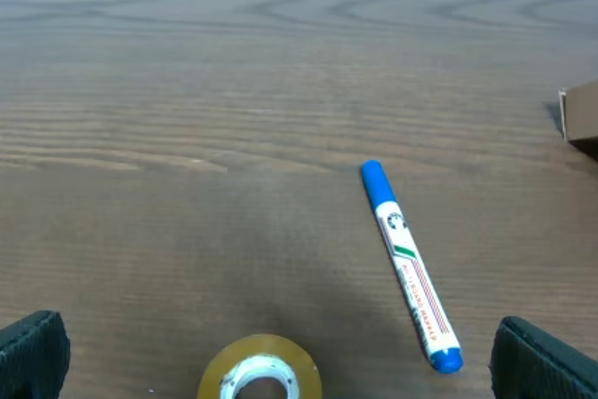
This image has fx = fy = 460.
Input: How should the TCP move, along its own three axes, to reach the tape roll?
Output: 0.6 cm left, 9.9 cm down and 8.5 cm forward from the fingertips.
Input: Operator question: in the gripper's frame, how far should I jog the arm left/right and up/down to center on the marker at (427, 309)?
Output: To line the gripper up with the marker at (427, 309) in its own frame, it should move 7.9 cm right and 9.2 cm down.
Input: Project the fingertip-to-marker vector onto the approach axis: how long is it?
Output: 11.0 cm or so.
